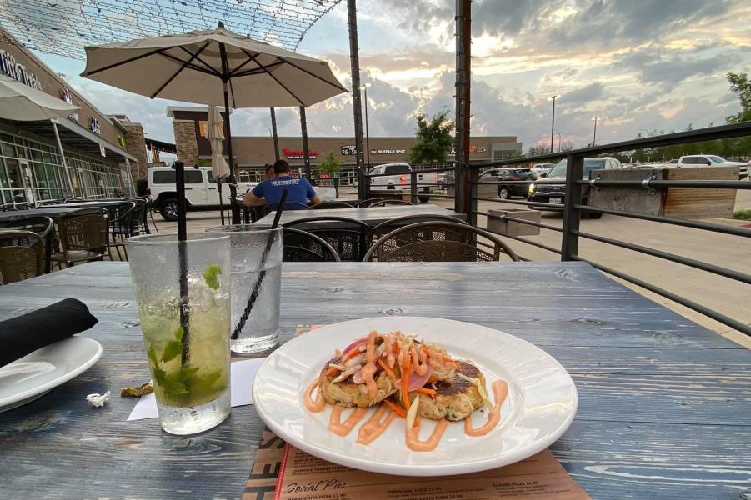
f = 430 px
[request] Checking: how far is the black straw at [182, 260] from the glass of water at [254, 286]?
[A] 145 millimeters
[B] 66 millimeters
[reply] A
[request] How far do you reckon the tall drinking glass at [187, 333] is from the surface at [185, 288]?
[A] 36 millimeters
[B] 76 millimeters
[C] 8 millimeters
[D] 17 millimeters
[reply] A
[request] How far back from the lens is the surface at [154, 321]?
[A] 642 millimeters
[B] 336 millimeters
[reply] B
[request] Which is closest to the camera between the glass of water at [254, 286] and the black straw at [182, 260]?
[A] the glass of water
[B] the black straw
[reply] B
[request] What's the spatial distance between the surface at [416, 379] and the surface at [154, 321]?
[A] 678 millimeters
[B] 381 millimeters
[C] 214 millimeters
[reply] C
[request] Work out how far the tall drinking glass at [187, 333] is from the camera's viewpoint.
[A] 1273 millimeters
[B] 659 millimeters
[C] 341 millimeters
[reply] C
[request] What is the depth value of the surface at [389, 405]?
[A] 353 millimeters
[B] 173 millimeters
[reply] A
